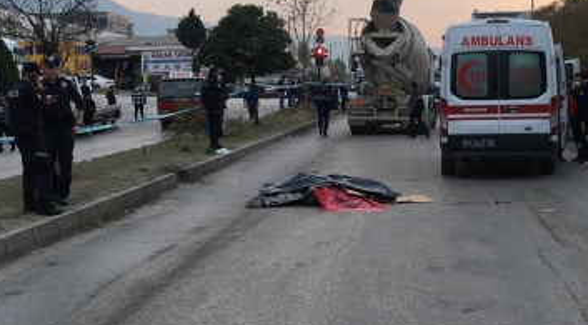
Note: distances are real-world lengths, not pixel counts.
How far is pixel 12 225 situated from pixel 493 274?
18.1ft

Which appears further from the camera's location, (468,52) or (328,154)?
(328,154)

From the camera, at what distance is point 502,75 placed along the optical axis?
52.2ft

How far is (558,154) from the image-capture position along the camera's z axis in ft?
61.1

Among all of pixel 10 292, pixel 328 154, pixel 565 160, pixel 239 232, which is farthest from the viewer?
pixel 328 154

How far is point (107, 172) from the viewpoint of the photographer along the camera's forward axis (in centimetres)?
1638

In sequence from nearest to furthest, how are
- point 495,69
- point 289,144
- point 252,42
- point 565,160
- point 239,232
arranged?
1. point 239,232
2. point 495,69
3. point 565,160
4. point 289,144
5. point 252,42

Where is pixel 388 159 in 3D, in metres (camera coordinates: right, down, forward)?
(2.12, -0.08, 20.71)

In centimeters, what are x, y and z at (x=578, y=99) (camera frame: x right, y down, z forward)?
(556, -124, 1785)

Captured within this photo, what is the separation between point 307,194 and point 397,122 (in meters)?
17.5

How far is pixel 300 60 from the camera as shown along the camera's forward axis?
4882cm

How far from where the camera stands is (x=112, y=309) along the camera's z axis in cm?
732

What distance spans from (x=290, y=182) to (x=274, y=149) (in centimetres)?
1170

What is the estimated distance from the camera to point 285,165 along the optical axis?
64.8 ft

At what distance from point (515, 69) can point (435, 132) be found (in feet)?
55.0

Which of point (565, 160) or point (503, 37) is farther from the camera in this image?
point (565, 160)

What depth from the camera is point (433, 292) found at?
24.0ft

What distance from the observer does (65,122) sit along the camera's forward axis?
12.3 meters

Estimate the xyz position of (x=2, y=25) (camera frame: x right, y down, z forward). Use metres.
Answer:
(-14.71, -6.93, 48.65)

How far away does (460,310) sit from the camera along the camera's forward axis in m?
6.73

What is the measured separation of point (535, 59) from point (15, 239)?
957 cm

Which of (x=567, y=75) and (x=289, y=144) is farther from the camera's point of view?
(x=289, y=144)

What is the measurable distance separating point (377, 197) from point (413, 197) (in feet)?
2.21
